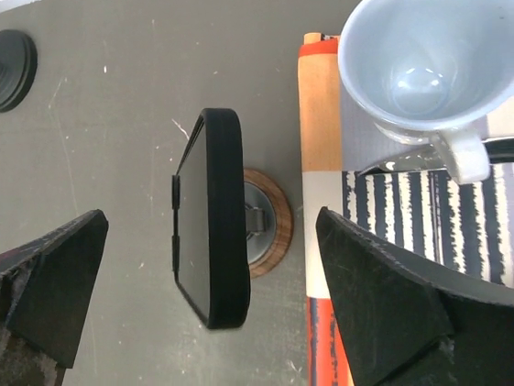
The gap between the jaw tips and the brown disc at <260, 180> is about 0.16 m.
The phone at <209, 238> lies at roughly 0.11 m from the camera.
